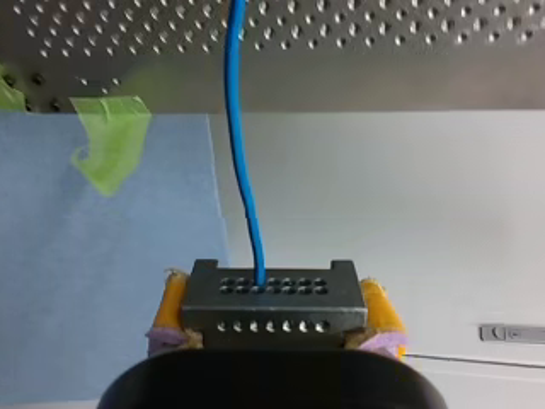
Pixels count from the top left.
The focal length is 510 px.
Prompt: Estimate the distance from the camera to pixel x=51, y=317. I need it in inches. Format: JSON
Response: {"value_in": 29.0}

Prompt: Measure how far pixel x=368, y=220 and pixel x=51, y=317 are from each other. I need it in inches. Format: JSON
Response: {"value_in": 19.2}

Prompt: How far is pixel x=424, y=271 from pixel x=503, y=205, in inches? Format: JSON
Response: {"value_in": 6.3}

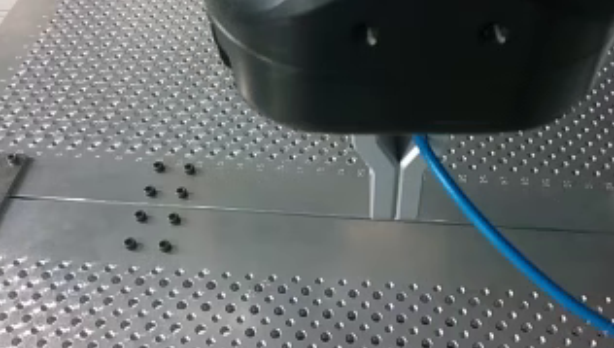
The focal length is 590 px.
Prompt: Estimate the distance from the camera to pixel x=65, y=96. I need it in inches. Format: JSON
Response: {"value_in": 26.1}

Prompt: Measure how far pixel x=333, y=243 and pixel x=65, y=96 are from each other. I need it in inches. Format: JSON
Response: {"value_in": 13.7}

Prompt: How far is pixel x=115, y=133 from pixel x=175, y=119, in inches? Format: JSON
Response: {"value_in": 2.4}

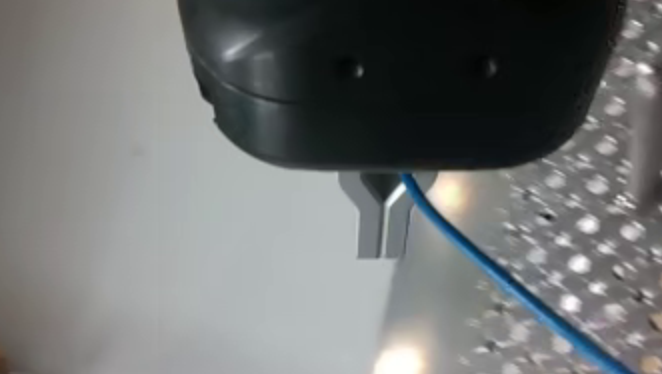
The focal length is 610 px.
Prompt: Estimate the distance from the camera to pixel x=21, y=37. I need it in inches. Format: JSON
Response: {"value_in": 63.5}

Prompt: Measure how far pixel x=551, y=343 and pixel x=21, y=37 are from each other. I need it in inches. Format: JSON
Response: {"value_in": 65.7}

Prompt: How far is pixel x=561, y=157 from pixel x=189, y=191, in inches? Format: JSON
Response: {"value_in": 41.4}

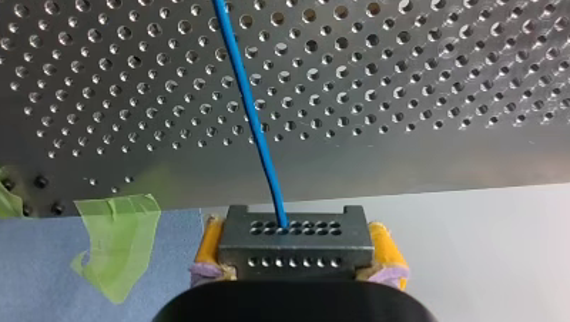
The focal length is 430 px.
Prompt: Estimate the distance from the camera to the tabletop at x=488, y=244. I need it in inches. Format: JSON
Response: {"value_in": 22.8}

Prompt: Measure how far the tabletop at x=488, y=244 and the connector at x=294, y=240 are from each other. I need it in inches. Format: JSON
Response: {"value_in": 21.5}

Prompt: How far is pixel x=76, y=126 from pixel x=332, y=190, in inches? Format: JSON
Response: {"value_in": 8.1}

